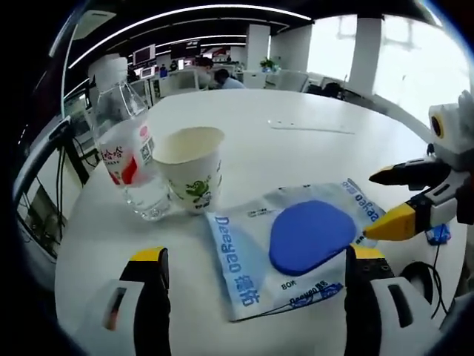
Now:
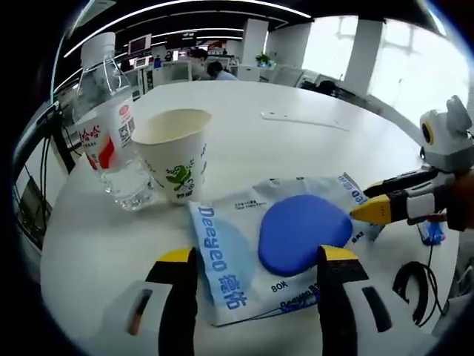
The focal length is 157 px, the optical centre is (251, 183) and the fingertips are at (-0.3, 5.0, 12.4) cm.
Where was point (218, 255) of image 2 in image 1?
[233, 258]
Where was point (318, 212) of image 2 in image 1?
[323, 216]
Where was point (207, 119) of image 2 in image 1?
[221, 138]
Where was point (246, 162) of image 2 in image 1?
[257, 171]
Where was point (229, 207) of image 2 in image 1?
[243, 215]
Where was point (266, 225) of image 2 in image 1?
[276, 230]
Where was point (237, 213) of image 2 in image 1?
[250, 220]
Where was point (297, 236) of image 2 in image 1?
[304, 239]
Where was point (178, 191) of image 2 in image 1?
[196, 203]
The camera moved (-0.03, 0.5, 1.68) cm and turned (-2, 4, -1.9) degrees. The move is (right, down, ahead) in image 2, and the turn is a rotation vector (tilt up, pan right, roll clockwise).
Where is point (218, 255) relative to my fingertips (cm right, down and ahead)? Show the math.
Match in image 1: (233, 258)
Lens distortion: small
With the camera's turn undone = (233, 258) rotated by (2, -4, 1.9) degrees = (220, 251)
Shift in y = 251 − 255 = -4 px, too small to triangulate
Depth by eye ≈ 11.4 cm
Right of the camera ≈ -2.7 cm
Down from the camera ≈ 5.7 cm
From the fingertips = (right, down, depth) − fingertips = (-2.7, 5.7, 11.4) − (-0.3, 5.0, 12.4) = (-2.4, 0.7, -1.0) cm
Between the fingers? maybe
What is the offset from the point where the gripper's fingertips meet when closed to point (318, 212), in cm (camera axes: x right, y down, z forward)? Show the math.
Match in image 1: (323, 216)
Lens distortion: small
With the camera's turn undone = (323, 216) rotated by (2, -4, 1.9) degrees = (309, 212)
Shift in x = 309 − 318 = -9 px, too small to triangulate
Depth by eye ≈ 15.4 cm
Right of the camera ≈ 7.0 cm
Down from the camera ≈ 3.1 cm
From the fingertips = (right, down, depth) − fingertips = (7.0, 3.1, 15.4) − (-0.3, 5.0, 12.4) = (7.3, -1.9, 3.0) cm
Between the fingers? no
